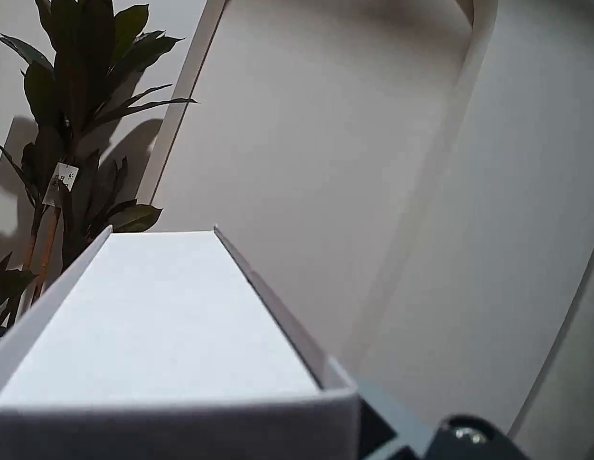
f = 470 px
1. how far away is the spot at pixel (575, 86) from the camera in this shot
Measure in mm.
About 1367 millimeters.
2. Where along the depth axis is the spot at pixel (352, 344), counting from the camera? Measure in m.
Maybe 1.518 meters.
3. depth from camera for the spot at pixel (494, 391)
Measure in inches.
Depth: 56.0 inches.
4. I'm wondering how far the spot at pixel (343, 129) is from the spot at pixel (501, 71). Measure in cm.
It's about 47.4 centimeters.
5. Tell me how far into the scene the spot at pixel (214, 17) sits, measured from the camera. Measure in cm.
144.8 centimeters from the camera.
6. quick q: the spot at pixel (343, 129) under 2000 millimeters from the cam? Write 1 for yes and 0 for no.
1
